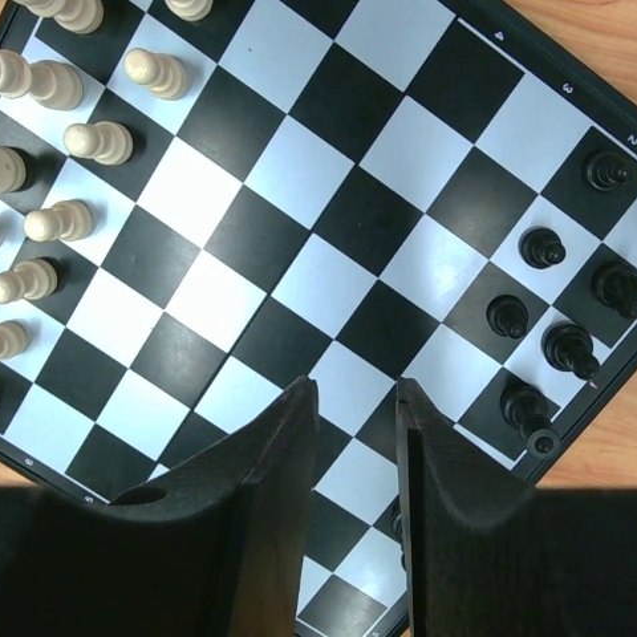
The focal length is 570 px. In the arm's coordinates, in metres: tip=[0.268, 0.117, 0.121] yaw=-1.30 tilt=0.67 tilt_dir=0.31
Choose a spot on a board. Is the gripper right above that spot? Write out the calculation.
Board: at (385, 126)
Going straight down, the gripper lands at: (371, 320)
Error right in the image ~ 0.006 m
Error up in the image ~ 0.076 m
Image right, in the arm's axes = (cos(yaw), sin(yaw)) = (cos(-1.30), sin(-1.30)) = (0.267, -0.964)
Image up, in the arm's axes = (-sin(yaw), cos(yaw)) = (0.964, 0.267)
Move = error right * image right + error up * image up = 0.006 * (0.267, -0.964) + 0.076 * (0.964, 0.267) = (0.075, 0.015) m
New position = tip + move = (0.268, 0.117) + (0.075, 0.015) = (0.343, 0.132) m
Length of the move = sqrt(0.075**2 + 0.015**2) = 0.076 m
Lined up (within 0.02 m)? 0.076 >= 0.02, so no
